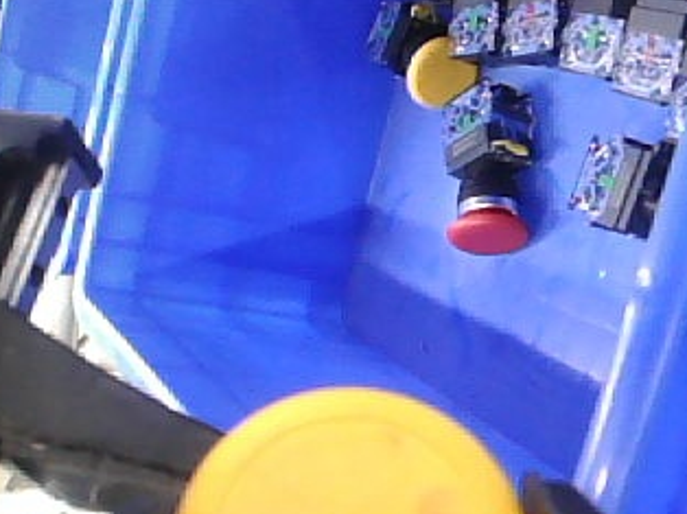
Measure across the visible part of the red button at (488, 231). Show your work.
Physical size ≈ 3.8 cm
Edge pixels: (447, 231), (528, 231)
Size in the image = 528 - 447 = 81 px
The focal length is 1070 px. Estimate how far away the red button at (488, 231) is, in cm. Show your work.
Depth = focal length × physical size / size in the image = 1070 × 3.8 / 81 = 50.2 cm
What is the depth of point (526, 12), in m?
0.49
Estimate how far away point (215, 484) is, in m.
0.10
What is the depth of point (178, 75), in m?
0.58
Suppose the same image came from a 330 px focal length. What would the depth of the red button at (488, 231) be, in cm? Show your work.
Depth = focal length × physical size / size in the image = 330 × 3.8 / 81 = 15.5 cm
